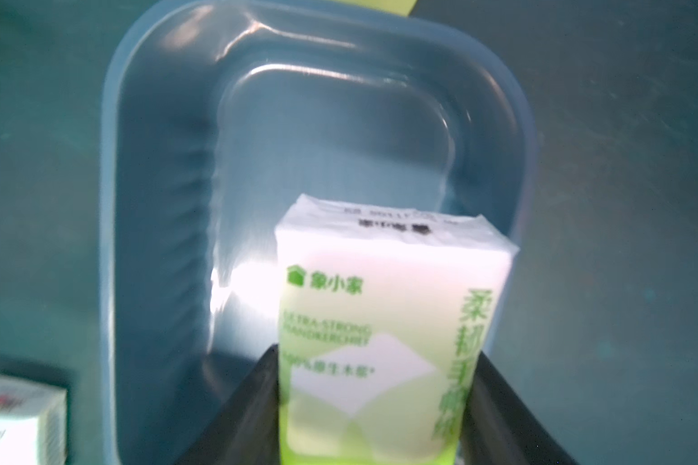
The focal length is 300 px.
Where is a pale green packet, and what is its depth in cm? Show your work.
Pixel: (396, 277)
Opposite edges: (279, 336), (485, 336)
Size in pixels = 485 - 279 = 206 px
True size ≈ 4.6 cm
Depth = focal length × true size / size in pixels = 300 × 4.6 / 206 = 6.7 cm
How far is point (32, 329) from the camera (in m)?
0.205
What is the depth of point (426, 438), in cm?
7.4
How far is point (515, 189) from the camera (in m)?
0.122
